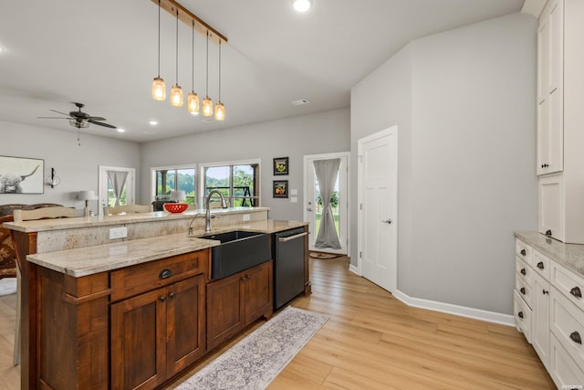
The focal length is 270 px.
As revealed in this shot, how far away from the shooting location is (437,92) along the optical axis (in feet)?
9.22

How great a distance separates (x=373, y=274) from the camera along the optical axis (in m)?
3.69

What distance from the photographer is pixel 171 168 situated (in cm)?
767

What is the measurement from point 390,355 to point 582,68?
2.51 metres

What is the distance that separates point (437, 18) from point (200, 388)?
366 cm

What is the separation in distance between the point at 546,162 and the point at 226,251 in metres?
2.73

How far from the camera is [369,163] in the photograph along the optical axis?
381cm

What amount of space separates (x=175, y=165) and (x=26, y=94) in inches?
137

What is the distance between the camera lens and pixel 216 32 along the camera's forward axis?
9.03 feet

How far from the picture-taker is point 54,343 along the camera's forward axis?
1445mm

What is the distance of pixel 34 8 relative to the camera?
7.82 feet

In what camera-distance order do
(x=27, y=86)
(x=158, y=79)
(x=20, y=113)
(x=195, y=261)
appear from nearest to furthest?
(x=195, y=261)
(x=158, y=79)
(x=27, y=86)
(x=20, y=113)

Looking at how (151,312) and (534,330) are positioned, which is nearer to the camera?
(151,312)

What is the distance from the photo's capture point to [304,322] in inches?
101

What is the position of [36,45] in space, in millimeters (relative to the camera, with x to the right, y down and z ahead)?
(-2804, -1645, 2951)

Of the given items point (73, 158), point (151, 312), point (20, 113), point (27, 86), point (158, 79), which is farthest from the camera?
point (73, 158)

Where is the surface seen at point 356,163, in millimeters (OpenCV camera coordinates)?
(1018, -505, 4246)

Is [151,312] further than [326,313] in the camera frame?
No

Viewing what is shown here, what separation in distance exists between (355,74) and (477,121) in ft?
5.84

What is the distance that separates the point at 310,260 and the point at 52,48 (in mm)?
4594

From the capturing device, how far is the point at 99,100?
4723mm

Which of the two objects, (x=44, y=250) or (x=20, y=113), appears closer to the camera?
(x=44, y=250)

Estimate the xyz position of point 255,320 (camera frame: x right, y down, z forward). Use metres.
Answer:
(-0.33, 1.13, 2.42)
